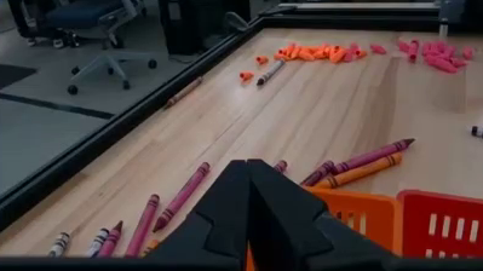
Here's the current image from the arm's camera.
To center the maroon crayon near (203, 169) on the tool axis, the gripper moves 2.4 centimeters left and 12.4 centimeters down.
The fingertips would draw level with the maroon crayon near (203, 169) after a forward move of 23.6 centimeters.
